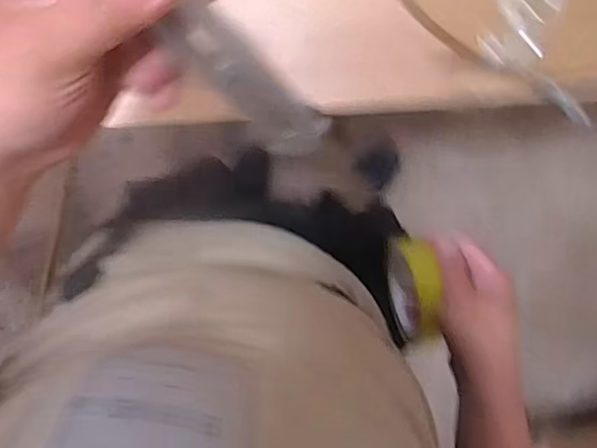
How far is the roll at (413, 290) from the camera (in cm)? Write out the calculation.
Edge pixels: (405, 236), (425, 340)
True size ≈ 9.8 cm
Apparent size = √((425 − 405)² + (340 − 236)²) = 106 px
Focal length ≈ 550 px
Distance = focal length × true size / apparent size = 550 × 9.8 / 106 = 50.8 cm
